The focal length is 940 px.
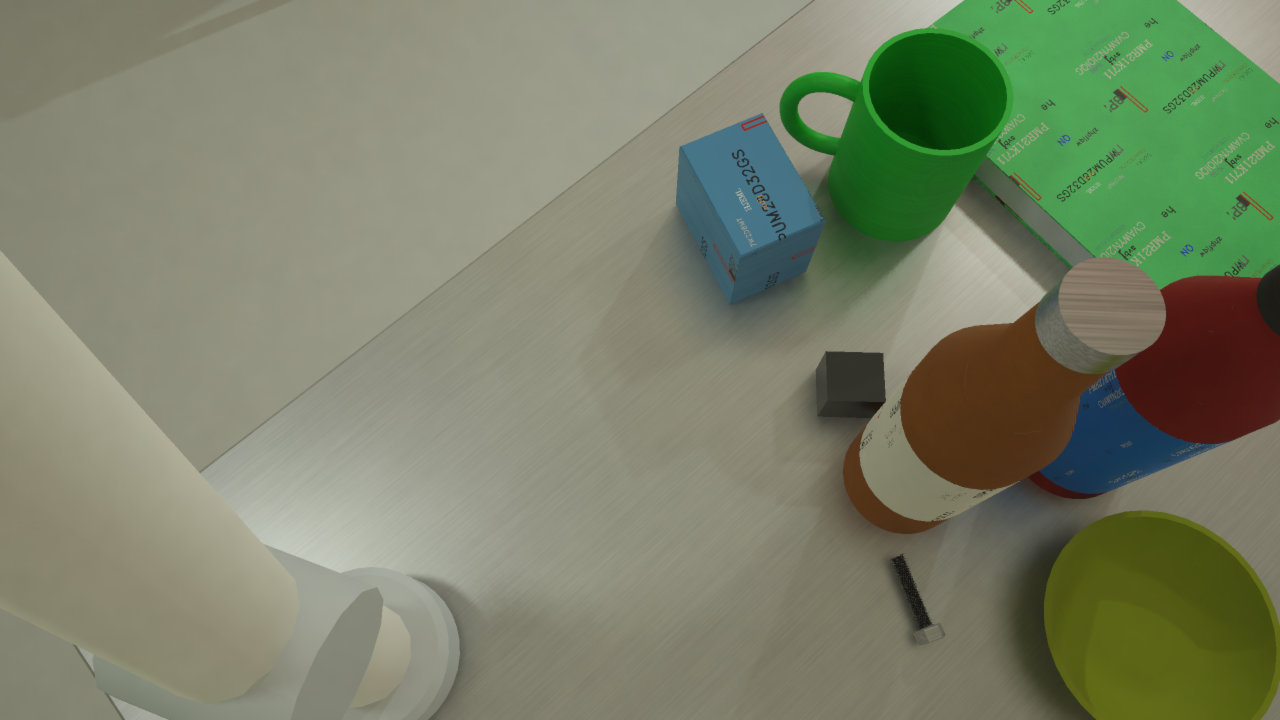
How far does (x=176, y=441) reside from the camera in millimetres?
1393

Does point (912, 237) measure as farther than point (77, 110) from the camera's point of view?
No

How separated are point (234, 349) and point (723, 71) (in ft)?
3.653

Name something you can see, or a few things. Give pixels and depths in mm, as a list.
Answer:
- bottle [998, 399]: 317 mm
- block [850, 384]: 470 mm

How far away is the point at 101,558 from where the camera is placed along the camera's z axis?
0.177 meters

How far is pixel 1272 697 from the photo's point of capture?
0.424 metres

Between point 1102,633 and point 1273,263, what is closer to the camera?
point 1102,633

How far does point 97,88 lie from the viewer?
159.4 cm

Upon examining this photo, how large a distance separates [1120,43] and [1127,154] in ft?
0.242

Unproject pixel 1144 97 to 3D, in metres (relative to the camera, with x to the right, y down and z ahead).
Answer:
(0.285, -0.148, 0.531)

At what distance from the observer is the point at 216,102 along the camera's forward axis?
1584 millimetres

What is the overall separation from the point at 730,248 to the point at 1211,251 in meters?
0.261

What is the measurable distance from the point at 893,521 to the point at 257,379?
1198 millimetres

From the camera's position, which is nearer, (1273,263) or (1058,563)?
(1058,563)

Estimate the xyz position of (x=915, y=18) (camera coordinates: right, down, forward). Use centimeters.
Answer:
(16.9, -21.0, 57.7)

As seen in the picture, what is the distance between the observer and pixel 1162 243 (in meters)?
0.501

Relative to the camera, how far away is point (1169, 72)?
0.536m

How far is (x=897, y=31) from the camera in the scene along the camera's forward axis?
57.4 cm
